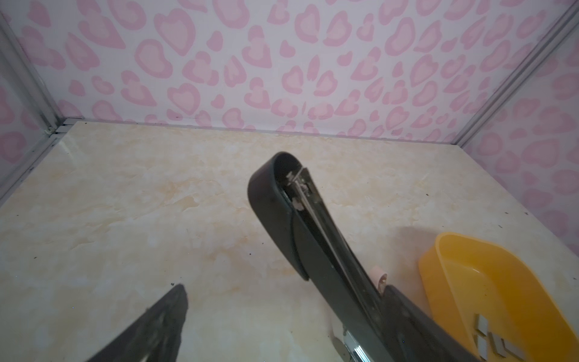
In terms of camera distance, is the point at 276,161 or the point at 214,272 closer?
the point at 276,161

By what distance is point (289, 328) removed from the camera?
27.0 centimetres

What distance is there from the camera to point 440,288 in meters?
0.295

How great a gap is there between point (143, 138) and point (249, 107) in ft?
0.841

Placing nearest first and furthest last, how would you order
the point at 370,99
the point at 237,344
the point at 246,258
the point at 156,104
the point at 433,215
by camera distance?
1. the point at 237,344
2. the point at 246,258
3. the point at 433,215
4. the point at 156,104
5. the point at 370,99

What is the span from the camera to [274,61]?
1.541 ft

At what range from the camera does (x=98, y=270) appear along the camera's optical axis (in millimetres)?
276

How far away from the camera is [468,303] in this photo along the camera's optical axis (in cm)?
33.3

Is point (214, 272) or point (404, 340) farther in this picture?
point (214, 272)

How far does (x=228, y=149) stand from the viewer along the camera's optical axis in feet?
1.585

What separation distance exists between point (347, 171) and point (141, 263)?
44.2cm

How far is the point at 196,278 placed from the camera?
0.291 m

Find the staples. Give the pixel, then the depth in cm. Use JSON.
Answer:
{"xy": [483, 324], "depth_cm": 31.0}

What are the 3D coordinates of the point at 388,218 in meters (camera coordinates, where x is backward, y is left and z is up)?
(-0.427, -0.225, -0.076)

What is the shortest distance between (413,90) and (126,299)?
0.758 m

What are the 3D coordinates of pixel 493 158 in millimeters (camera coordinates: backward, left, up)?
(-645, -676, 65)

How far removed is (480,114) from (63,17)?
1082 millimetres

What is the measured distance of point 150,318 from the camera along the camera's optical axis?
0.238 ft
